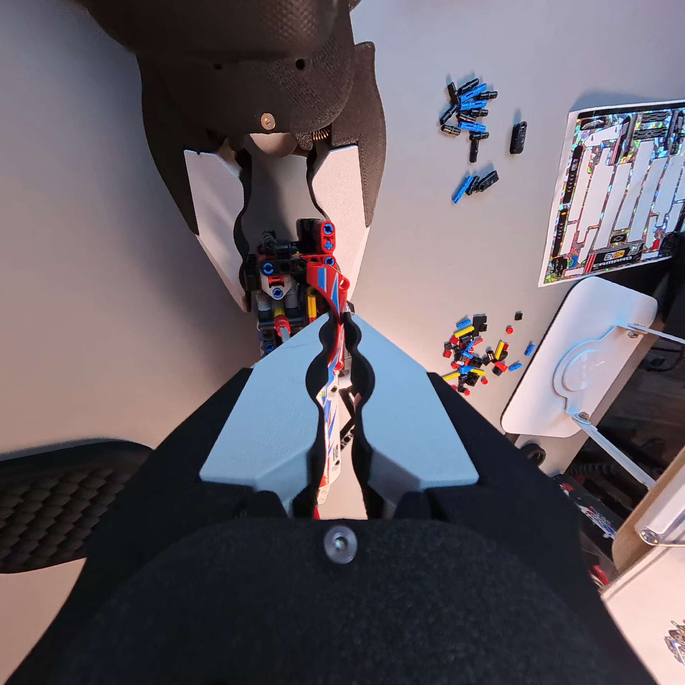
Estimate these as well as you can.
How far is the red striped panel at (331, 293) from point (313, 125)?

2.8 inches

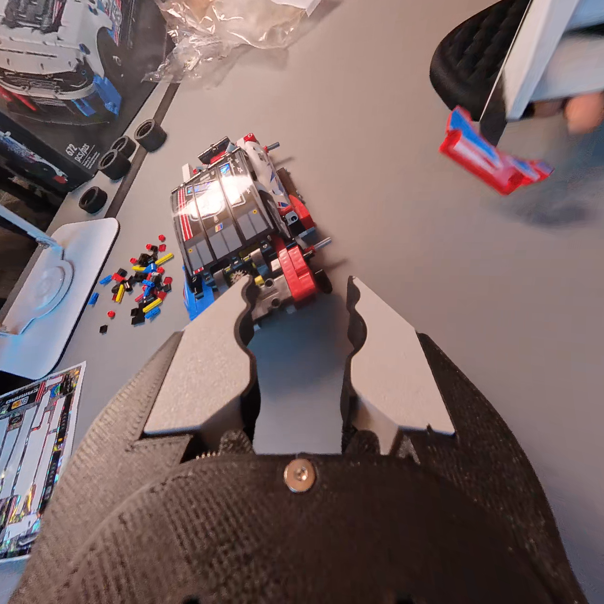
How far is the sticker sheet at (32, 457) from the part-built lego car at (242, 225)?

12.5 inches

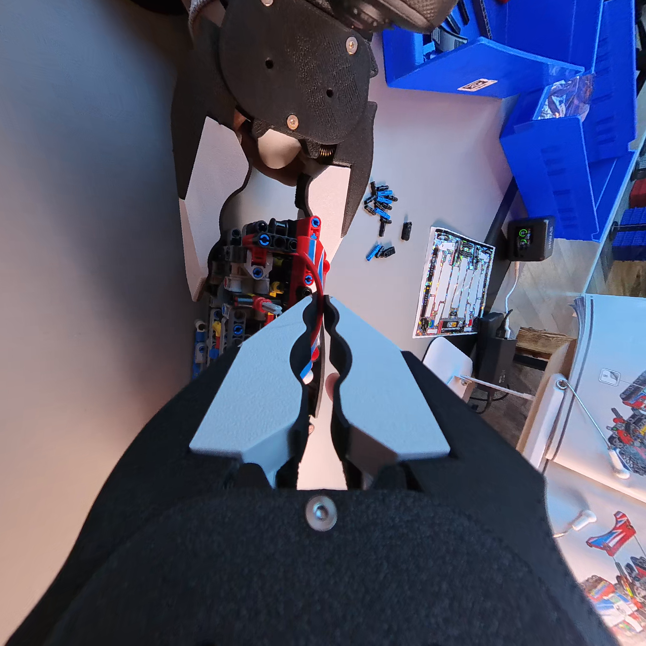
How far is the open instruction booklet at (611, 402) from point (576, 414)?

1.4 inches

